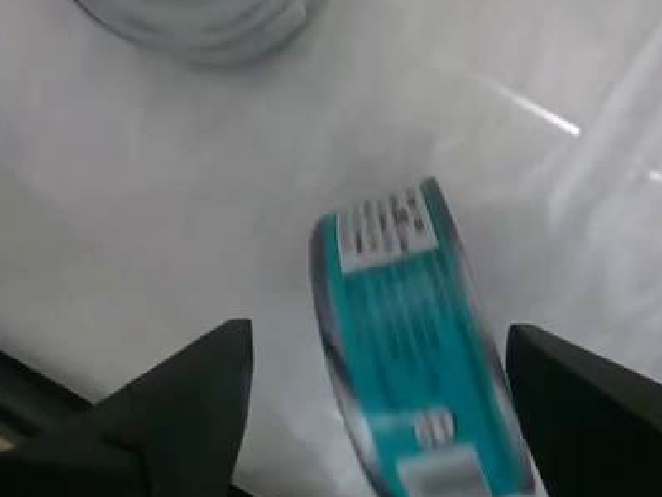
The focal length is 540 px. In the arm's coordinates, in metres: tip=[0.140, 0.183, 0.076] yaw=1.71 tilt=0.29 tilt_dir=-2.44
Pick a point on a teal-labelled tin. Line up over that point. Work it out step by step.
Teal-labelled tin: pixel (416, 347)
Where the gripper would land: (386, 340)
Gap right in the picture ~ 0.006 m
Gap up in the picture ~ 0.000 m
Picture right, in the arm's axes = (cos(yaw), sin(yaw)) = (cos(1.71), sin(1.71)) = (-0.139, 0.990)
Picture up, in the arm's axes = (-sin(yaw), cos(yaw)) = (-0.990, -0.139)
Move = gap right * picture right + gap up * picture up = 0.006 * (-0.139, 0.990) + 0.000 * (-0.990, -0.139) = (-0.001, 0.006) m
Goal = tip + move = (0.140, 0.183) + (-0.001, 0.006) = (0.139, 0.189) m
Distance to move = sqrt((-0.001)**2 + 0.006**2) = 0.006 m
Already lined up (within 0.02 m)? 0.006 < 0.02, so yes
